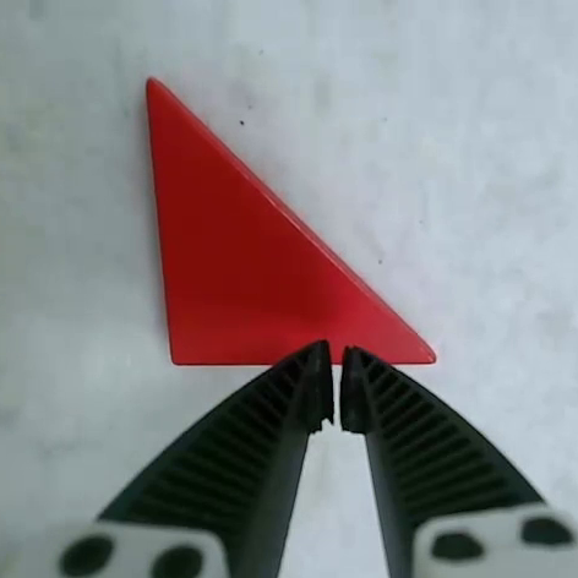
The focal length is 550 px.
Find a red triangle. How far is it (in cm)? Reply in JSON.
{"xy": [243, 262], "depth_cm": 13.7}
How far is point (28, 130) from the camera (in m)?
0.14
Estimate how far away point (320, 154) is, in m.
0.14
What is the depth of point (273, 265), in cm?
13.8
